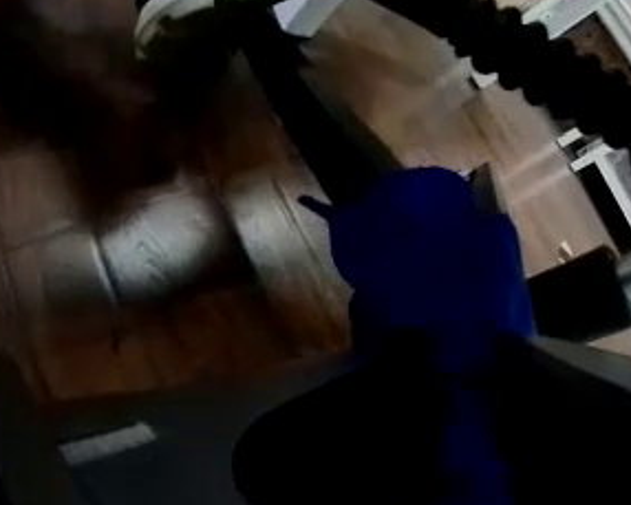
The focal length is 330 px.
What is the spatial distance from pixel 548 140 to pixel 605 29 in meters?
1.21

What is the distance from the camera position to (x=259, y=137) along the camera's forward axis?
0.35 metres

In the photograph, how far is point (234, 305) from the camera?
0.28m

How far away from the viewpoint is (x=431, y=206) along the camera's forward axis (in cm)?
10.9

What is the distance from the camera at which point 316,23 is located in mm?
414

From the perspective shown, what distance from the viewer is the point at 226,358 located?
26.5cm

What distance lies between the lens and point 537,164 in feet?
3.07

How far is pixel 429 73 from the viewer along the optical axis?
2.252 feet

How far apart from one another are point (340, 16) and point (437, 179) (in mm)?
604

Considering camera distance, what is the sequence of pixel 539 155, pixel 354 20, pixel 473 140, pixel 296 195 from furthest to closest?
pixel 539 155 > pixel 473 140 > pixel 354 20 > pixel 296 195

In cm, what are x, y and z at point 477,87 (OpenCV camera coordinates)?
(48.5, -52.3, 87.9)

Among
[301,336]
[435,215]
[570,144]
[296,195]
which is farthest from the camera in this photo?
[570,144]

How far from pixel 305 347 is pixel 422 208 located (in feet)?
0.71

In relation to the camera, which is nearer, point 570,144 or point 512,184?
point 512,184

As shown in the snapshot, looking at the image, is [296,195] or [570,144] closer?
[296,195]

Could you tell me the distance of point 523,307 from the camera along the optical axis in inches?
3.87

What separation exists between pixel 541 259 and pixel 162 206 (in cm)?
73.1

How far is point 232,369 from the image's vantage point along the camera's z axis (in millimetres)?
265

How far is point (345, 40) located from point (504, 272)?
56.9cm

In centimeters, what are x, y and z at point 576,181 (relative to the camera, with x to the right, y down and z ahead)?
(128.4, -31.0, 129.1)

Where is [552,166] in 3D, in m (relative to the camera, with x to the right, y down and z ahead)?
(0.946, -0.326, 1.087)

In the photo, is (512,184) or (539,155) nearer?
(512,184)

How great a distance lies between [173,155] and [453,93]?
2.320ft
